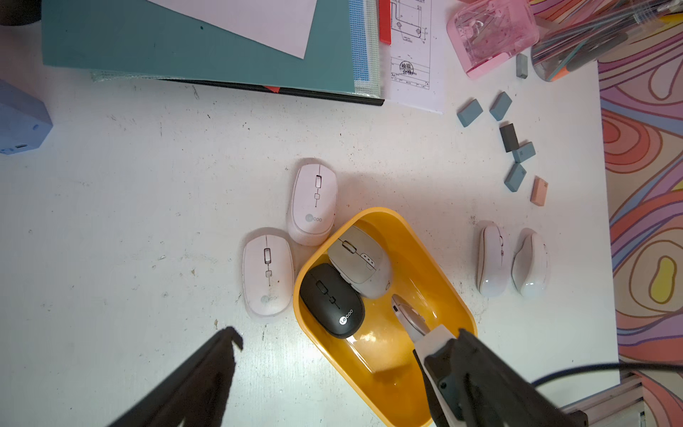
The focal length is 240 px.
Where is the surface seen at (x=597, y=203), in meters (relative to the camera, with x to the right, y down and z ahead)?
(0.559, -0.013, 0.520)

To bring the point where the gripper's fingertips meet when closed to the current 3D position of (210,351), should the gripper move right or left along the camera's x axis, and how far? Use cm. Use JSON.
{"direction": "left", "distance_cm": 4.5}

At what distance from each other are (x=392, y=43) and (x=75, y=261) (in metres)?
0.474

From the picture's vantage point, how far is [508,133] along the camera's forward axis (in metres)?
0.432

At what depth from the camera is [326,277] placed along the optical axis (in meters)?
0.303

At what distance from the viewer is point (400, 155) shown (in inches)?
14.53

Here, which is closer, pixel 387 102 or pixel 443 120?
pixel 387 102

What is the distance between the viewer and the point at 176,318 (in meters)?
0.271

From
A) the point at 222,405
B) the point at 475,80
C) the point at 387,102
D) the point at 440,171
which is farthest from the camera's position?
the point at 475,80

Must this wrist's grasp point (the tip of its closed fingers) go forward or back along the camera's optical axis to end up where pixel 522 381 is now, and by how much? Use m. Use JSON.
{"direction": "back", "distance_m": 0.028}

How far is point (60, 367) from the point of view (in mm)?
239

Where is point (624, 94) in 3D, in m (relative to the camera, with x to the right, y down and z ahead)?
(0.669, -0.256, 0.562)

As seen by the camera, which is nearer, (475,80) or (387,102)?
(387,102)

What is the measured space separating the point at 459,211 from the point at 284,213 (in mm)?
286

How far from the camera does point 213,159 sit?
289 mm

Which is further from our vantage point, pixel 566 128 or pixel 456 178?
pixel 566 128

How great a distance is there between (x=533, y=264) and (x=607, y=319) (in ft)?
0.893

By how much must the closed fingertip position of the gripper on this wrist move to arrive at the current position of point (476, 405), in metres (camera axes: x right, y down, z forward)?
(0.045, 0.011, -0.015)

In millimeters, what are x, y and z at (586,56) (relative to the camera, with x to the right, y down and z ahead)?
(439, -258, 427)

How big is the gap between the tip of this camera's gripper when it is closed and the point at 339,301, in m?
0.214

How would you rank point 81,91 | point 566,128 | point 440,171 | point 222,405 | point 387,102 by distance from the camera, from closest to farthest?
point 222,405 < point 81,91 < point 387,102 < point 440,171 < point 566,128

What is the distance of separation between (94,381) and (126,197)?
18.1 centimetres

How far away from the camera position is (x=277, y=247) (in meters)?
0.291

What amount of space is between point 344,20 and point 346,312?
34.9 cm

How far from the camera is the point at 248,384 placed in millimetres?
291

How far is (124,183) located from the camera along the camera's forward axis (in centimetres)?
26.1

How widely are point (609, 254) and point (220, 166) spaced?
0.786 meters
